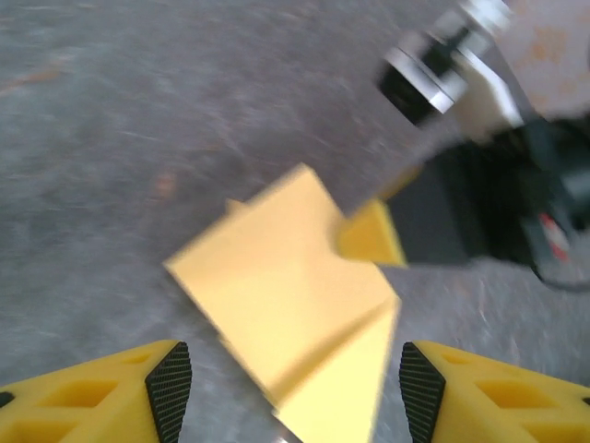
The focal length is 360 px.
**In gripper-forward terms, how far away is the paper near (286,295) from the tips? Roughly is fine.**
about 0.10 meters

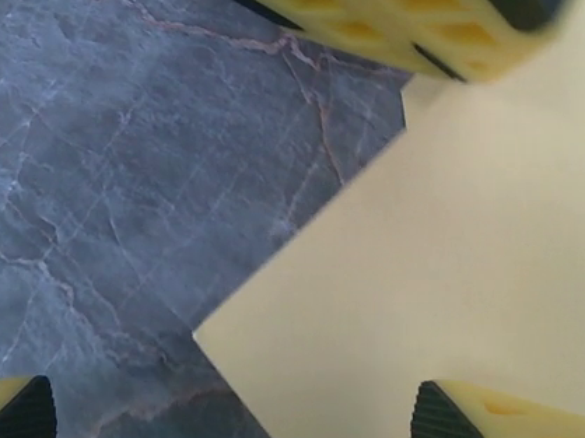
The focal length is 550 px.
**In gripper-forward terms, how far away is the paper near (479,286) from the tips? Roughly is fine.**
about 0.04 meters

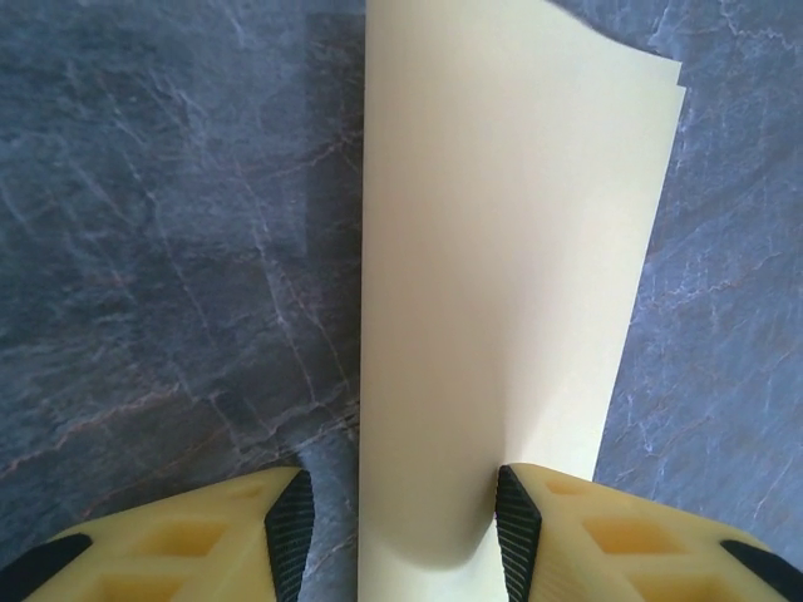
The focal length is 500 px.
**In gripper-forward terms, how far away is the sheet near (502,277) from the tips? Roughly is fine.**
about 0.02 meters

